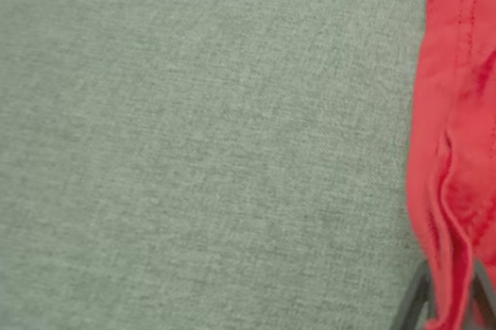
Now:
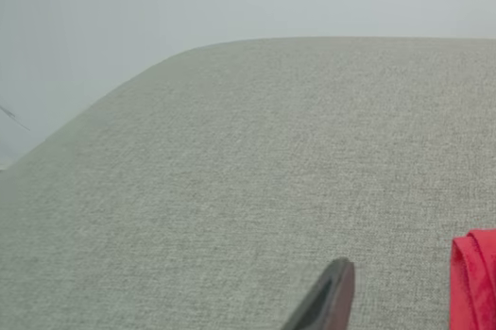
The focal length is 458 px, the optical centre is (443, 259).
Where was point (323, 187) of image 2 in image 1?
out of view
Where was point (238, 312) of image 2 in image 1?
[192, 51]
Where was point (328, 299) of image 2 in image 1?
on the gripper
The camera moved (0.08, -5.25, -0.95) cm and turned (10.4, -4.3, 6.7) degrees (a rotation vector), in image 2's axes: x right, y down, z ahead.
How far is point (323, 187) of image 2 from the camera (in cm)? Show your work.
Same point in image 1: out of view, so can't triangulate
Depth ≈ 22.5 cm
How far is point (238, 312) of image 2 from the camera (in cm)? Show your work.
Same point in image 1: (192, 51)
Lens distortion: too large to triangulate
Depth ≈ 17.6 cm
